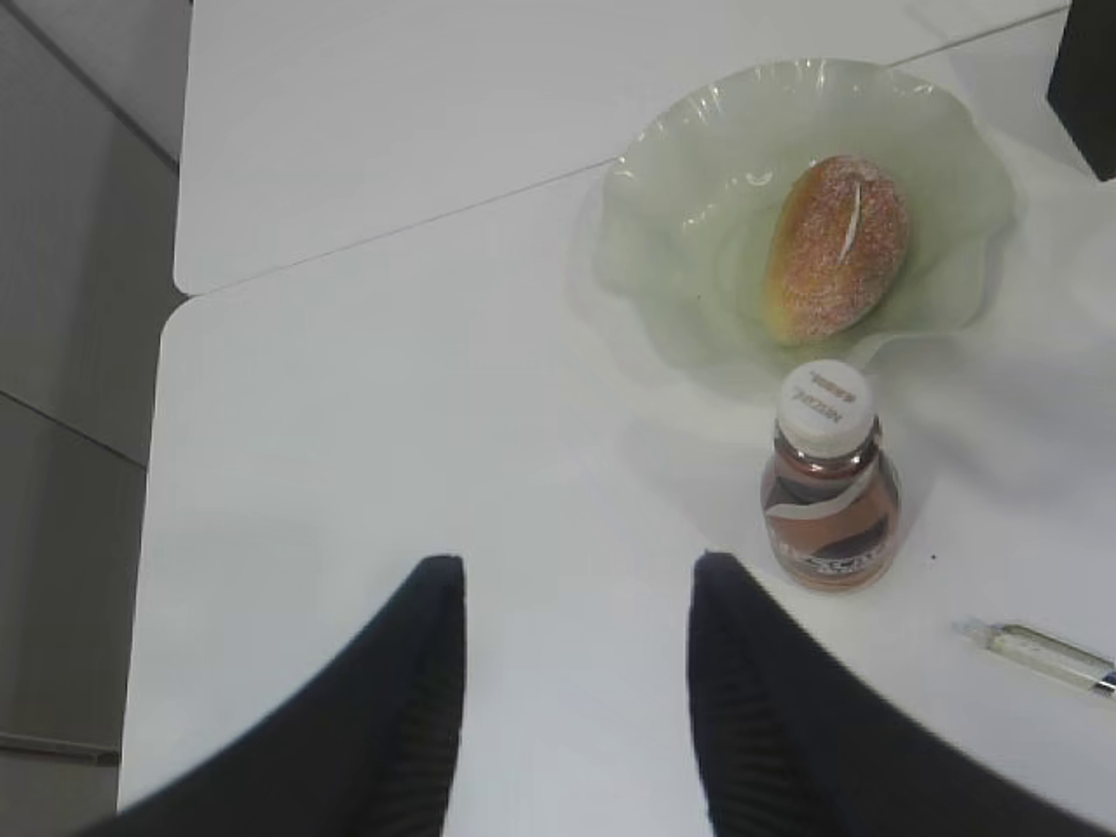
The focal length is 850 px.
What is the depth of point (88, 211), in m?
1.164
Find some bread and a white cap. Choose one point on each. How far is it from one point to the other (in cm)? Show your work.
Bread: at (839, 244), depth ~ 43.9 cm
White cap: at (827, 410), depth ~ 29.0 cm
Difference in the image plane ~ 9.6 cm
Depth difference = 43.9 - 29.0 = 14.9 cm
Distance = sqrt(difference in the image plane**2 + depth difference**2) = sqrt(9.6**2 + 14.9**2) = 17.7 cm
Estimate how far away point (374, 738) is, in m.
0.075
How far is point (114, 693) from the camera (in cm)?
112.1
